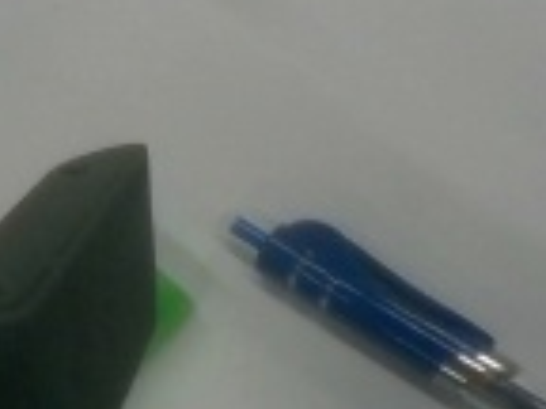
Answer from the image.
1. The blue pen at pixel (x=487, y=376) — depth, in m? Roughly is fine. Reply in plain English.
The estimated depth of the blue pen at pixel (x=487, y=376) from the camera is 0.16 m.
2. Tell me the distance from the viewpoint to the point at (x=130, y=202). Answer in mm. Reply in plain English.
The distance from the camera to the point at (x=130, y=202) is 89 mm.
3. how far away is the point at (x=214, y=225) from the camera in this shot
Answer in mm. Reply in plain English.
From the viewpoint of this photo, the point at (x=214, y=225) is 184 mm away.
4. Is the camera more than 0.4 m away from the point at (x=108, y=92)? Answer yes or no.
no
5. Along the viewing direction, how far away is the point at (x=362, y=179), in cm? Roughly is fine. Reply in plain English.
The distance between the lens and the point at (x=362, y=179) is 18 cm.
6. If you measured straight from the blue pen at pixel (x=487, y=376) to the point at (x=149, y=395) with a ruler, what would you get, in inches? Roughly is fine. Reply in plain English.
The distance of the blue pen at pixel (x=487, y=376) from the point at (x=149, y=395) is about 3 in.
